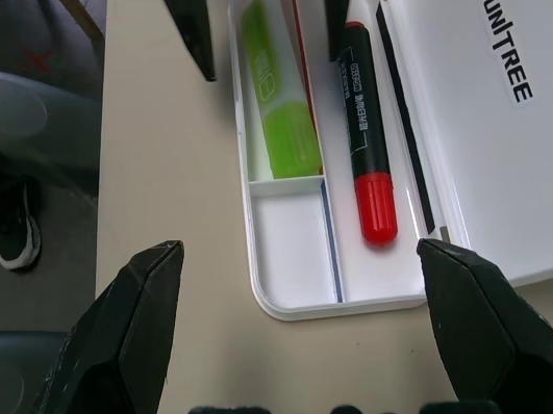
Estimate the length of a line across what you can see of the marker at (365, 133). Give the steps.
Physical size ≈ 1.7 cm
Edges: (348, 136), (383, 131)
Size in pixels = √((383 − 348)² + (136 − 131)²) = 35 px
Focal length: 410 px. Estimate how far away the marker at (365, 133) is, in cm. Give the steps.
Depth = focal length × physical size ÷ size in pixels = 410 × 1.7 ÷ 35 = 19.9 cm
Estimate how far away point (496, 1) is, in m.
0.175
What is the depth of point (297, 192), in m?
0.201
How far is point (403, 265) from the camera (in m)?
0.188
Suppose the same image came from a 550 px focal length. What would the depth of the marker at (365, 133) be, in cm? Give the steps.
Depth = focal length × physical size ÷ size in pixels = 550 × 1.7 ÷ 35 = 26.7 cm
